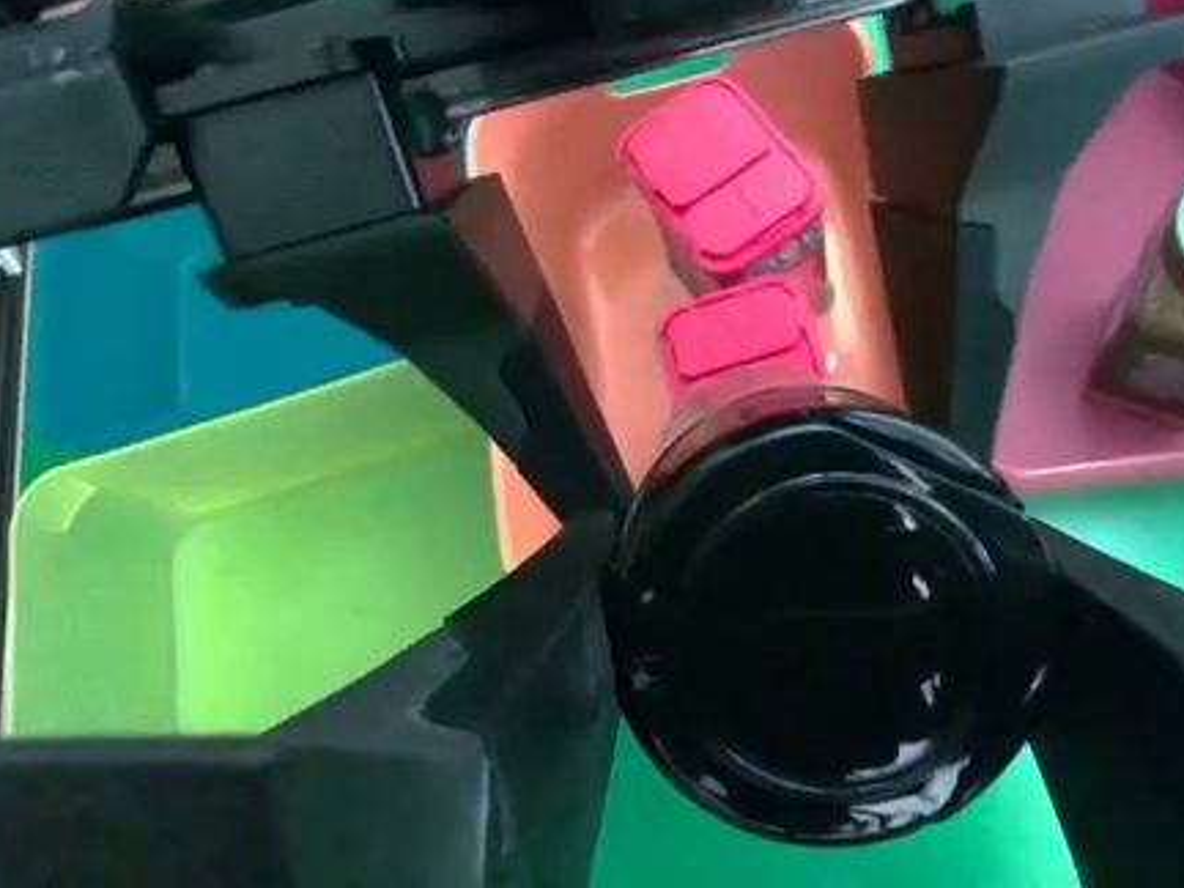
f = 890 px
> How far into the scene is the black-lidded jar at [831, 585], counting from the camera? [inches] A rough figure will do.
3 in
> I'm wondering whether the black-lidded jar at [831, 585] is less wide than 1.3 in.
no
